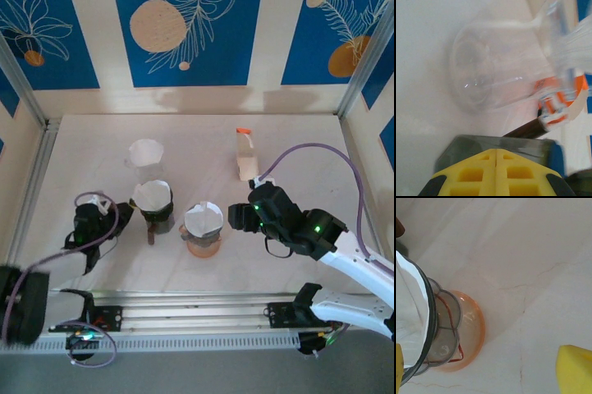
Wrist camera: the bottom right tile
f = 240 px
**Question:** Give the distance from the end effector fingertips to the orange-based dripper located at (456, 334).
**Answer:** 14.3 cm.

